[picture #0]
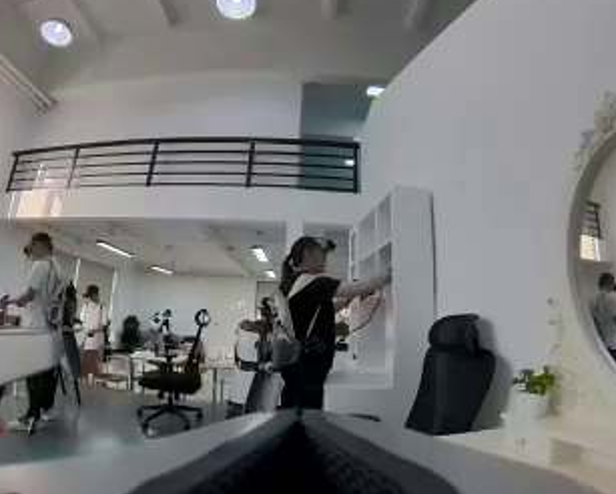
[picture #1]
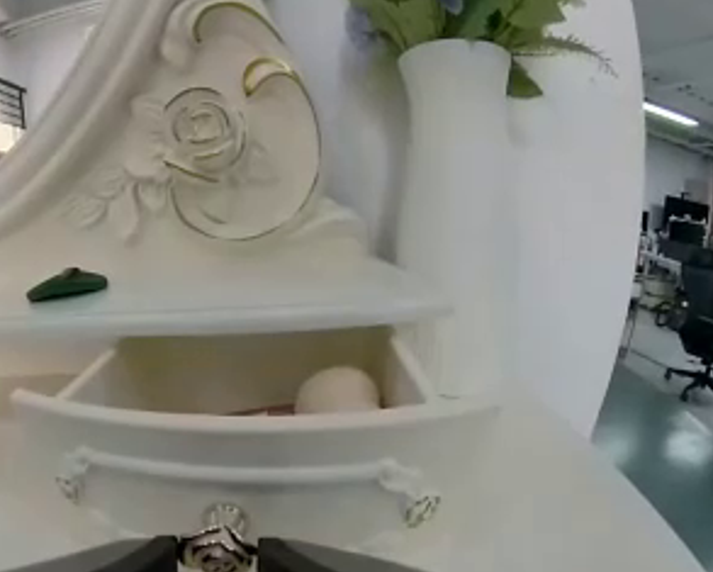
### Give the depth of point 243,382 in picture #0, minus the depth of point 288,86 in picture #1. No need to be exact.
8 ft

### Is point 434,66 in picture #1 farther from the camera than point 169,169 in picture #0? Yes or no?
no

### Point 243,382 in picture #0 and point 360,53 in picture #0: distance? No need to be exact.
about 16 ft

